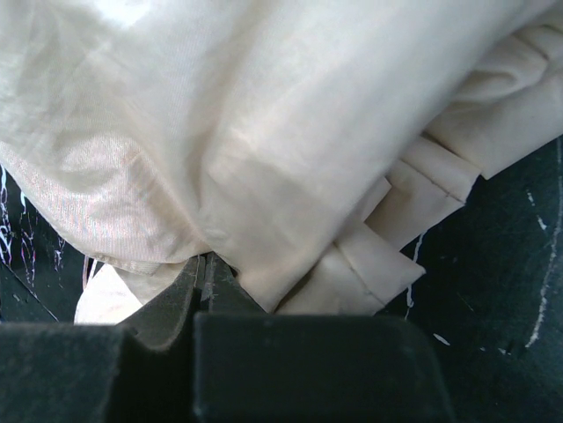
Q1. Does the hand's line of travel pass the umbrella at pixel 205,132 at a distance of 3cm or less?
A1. No.

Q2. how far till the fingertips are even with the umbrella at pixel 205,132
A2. Around 0.4in forward.

